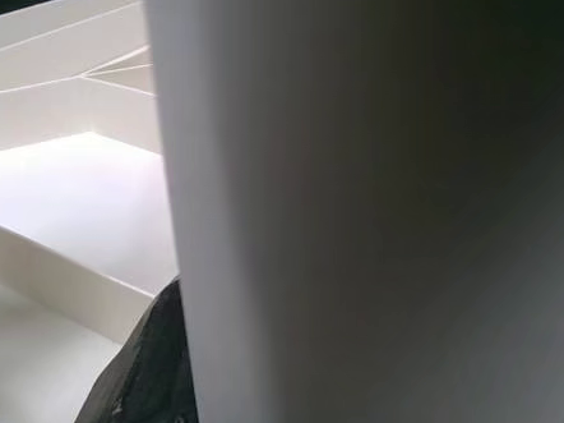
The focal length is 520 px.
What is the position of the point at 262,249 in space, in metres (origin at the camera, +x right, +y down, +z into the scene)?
(-0.002, 0.004, 0.054)

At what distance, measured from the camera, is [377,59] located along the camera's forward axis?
0.04 metres

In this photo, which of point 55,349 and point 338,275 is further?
point 55,349

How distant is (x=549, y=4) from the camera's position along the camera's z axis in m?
0.04

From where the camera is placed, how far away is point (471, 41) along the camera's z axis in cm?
4.2

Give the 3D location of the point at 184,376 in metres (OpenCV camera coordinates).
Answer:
(-0.012, 0.020, 0.063)

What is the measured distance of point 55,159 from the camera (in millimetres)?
266

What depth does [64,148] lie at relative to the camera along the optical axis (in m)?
0.28

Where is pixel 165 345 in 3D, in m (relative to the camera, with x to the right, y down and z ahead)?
(-0.015, 0.017, 0.066)

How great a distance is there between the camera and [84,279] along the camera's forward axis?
0.17m

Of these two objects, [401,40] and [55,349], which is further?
[55,349]

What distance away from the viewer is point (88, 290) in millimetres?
168

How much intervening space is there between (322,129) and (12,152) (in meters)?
0.27

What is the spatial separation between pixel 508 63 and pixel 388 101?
0.01 metres

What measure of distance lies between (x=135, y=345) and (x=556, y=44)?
5.9 centimetres

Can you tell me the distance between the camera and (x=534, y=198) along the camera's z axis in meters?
0.05

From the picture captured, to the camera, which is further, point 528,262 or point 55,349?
point 55,349

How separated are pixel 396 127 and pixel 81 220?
0.21 m

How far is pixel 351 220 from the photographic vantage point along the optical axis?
0.162 ft

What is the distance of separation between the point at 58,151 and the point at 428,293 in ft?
0.86
